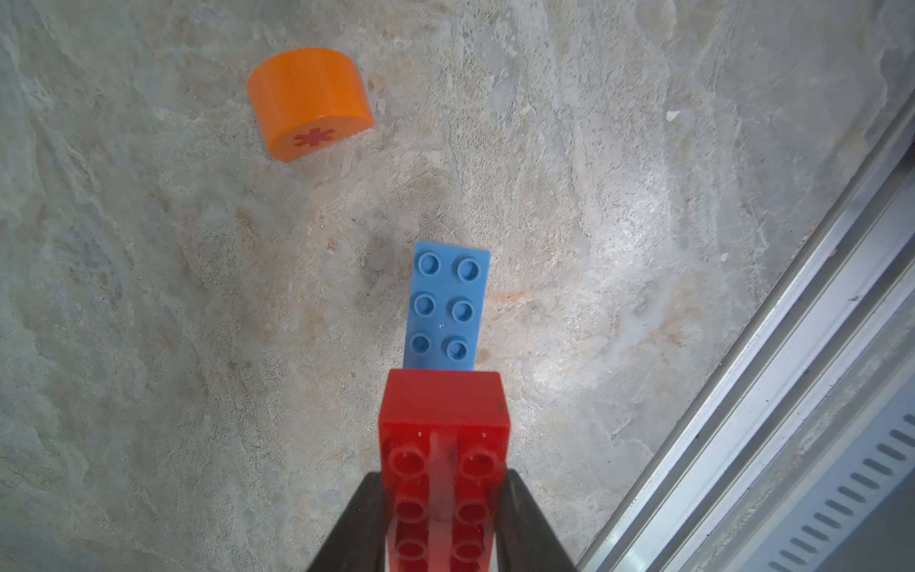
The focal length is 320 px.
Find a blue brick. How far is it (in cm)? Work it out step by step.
Location: (446, 307)
Edges: (409, 304), (482, 312)
Size in the image = √((482 − 409)² + (312 − 304)²) = 73 px
True size ≈ 2.9 cm
Distance = focal length × true size / size in the image = 320 × 2.9 / 73 = 12.7 cm
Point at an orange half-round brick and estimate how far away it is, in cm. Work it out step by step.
Location: (309, 99)
Edges: (257, 117), (361, 80)
Size in the image = √((361 − 257)² + (117 − 80)²) = 110 px
True size ≈ 5.8 cm
Distance = focal length × true size / size in the image = 320 × 5.8 / 110 = 16.9 cm
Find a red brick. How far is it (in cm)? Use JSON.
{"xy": [442, 402], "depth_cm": 8.4}
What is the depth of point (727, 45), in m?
0.17
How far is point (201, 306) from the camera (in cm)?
22.6
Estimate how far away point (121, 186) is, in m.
0.21
